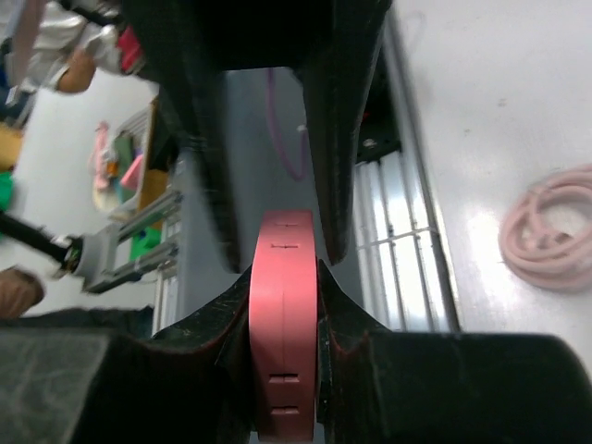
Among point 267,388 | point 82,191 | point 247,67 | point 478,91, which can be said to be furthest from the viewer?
point 82,191

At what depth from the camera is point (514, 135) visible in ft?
1.135

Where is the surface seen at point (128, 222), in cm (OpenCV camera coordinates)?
(-43.2, 0.6, 89.1)

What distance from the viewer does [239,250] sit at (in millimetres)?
109

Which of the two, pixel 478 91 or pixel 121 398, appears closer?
pixel 121 398

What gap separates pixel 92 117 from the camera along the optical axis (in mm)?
1681

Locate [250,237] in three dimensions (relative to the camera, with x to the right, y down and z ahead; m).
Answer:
(-0.085, 0.027, 0.585)

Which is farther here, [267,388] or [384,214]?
[384,214]

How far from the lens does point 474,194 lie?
1.171ft

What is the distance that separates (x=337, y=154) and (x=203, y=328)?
5.5 centimetres

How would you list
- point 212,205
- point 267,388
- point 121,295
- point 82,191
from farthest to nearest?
point 82,191 → point 121,295 → point 212,205 → point 267,388

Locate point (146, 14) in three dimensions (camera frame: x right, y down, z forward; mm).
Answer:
(-35, -46, 80)

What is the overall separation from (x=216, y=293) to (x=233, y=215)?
532mm

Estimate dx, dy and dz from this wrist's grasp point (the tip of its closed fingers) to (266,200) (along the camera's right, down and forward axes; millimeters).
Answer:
(-53, -50, 430)

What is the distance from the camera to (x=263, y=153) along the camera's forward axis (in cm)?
61.8

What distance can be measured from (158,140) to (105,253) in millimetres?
307

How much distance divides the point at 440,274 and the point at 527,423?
13.80 inches

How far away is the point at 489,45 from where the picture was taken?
1.272ft

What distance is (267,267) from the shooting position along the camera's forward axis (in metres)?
0.098

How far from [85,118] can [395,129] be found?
1775mm

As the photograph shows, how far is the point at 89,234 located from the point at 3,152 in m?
1.620

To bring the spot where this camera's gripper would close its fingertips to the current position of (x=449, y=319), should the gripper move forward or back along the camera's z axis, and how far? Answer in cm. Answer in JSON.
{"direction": "forward", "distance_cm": 19.1}

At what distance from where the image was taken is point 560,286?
0.288 m

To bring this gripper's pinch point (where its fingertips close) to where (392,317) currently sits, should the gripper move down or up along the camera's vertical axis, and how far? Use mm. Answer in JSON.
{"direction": "down", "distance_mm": 83}

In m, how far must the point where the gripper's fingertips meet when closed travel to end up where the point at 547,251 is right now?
0.252

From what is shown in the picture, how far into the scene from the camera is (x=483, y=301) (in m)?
0.326

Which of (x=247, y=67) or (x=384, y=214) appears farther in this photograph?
(x=384, y=214)
